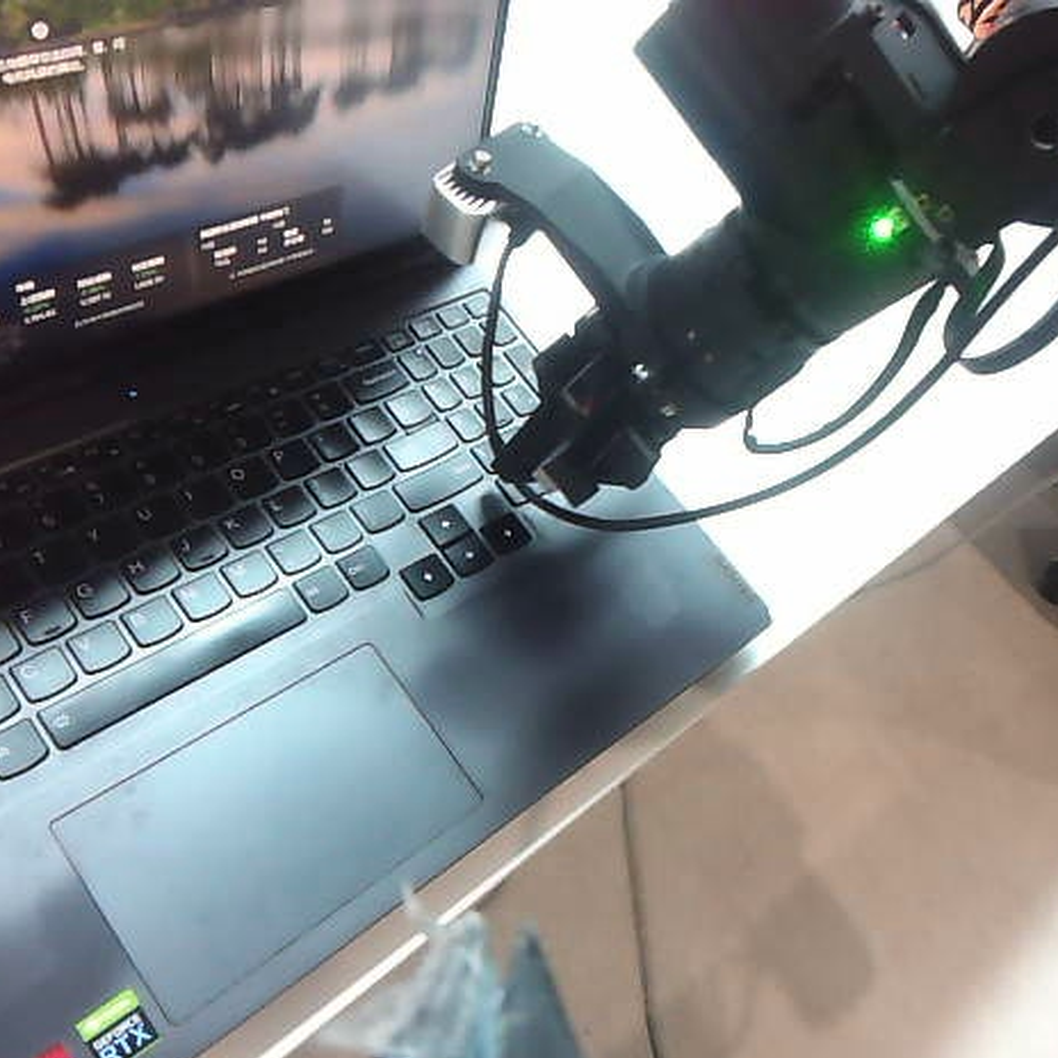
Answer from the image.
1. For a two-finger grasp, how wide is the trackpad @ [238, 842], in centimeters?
approximately 7.5 cm
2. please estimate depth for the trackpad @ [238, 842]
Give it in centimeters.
approximately 34.6 cm
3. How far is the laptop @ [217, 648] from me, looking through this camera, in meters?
approximately 0.376 m
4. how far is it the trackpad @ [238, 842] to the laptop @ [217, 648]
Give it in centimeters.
approximately 7.1 cm
